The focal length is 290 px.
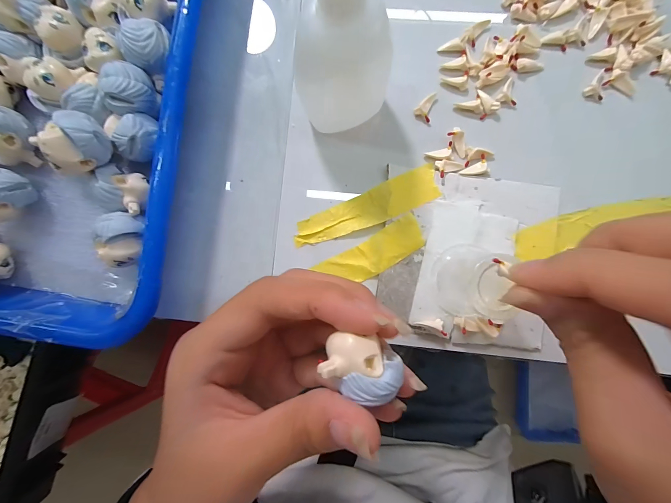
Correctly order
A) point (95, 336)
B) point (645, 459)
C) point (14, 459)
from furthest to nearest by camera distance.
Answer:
point (14, 459) → point (95, 336) → point (645, 459)

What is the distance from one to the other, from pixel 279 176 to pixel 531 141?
144 millimetres

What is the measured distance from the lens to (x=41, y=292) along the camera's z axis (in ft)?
0.51

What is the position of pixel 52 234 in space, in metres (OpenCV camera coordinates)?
(-0.157, -0.009, 0.159)

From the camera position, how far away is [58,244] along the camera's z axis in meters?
0.16

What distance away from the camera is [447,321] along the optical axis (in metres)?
0.15

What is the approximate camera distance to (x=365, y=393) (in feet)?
0.30

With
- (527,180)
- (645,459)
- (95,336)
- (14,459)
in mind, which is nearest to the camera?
(645,459)

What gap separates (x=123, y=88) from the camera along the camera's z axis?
13.4 centimetres

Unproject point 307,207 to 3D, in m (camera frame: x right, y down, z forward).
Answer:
(-0.016, -0.025, 0.164)

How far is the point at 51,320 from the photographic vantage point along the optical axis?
0.465 feet

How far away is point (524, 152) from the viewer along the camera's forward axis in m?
0.16

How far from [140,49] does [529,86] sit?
0.669 feet

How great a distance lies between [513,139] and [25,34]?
0.27m

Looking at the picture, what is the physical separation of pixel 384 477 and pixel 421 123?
10.91 inches

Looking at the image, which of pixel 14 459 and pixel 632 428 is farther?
pixel 14 459

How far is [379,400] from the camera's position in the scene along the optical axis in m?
0.09

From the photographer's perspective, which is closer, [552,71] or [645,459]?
[645,459]

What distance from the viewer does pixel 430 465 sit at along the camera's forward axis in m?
0.26

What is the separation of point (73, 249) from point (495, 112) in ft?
0.81

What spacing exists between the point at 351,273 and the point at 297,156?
7.4 centimetres

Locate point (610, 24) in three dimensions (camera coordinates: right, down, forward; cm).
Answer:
(15.2, -12.6, 15.8)

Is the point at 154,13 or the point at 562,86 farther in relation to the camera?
the point at 562,86
